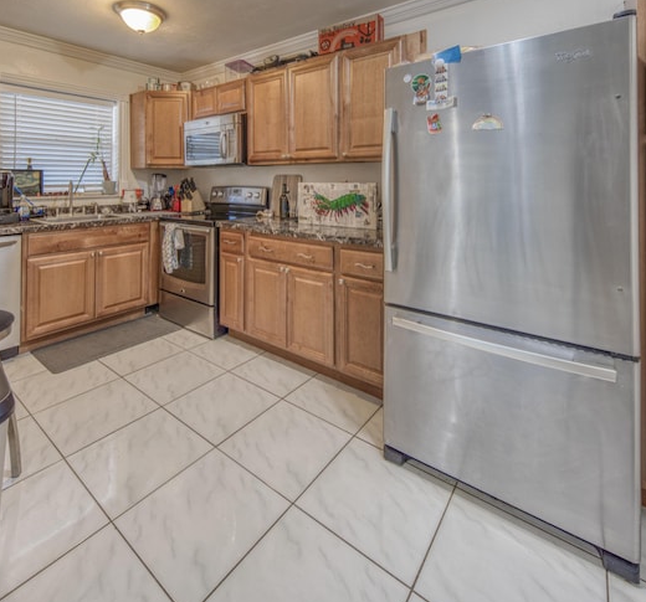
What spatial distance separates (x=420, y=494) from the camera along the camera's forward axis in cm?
168

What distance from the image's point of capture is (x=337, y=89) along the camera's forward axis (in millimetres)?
2689

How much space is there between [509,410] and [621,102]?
1.02m

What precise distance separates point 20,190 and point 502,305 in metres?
3.77

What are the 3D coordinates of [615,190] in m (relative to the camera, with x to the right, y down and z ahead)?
(0.85, -0.32, 1.22)

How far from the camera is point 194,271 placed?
3281mm

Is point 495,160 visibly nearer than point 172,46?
Yes

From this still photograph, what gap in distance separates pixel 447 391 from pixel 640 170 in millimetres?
1018

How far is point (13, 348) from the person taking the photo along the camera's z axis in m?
2.79

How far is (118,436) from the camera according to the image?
1969 mm

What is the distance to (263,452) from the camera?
1.89 metres

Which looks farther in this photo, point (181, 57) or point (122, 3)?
point (181, 57)

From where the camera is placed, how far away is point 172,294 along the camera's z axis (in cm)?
355

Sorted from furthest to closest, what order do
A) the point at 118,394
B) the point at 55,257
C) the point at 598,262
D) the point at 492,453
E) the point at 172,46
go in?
the point at 172,46 → the point at 55,257 → the point at 118,394 → the point at 492,453 → the point at 598,262

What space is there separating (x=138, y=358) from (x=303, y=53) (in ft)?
8.23

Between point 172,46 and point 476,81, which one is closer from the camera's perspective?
point 476,81

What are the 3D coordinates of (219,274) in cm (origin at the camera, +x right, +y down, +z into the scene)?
(-82, -20, 315)

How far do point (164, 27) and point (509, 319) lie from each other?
3.25 metres

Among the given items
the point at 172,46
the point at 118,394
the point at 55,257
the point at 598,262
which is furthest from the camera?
the point at 172,46

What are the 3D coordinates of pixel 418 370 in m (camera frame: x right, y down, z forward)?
(0.39, 0.29, 1.71)

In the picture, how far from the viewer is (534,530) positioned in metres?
1.53

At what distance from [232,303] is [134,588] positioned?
2050 mm

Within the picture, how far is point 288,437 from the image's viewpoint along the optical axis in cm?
201
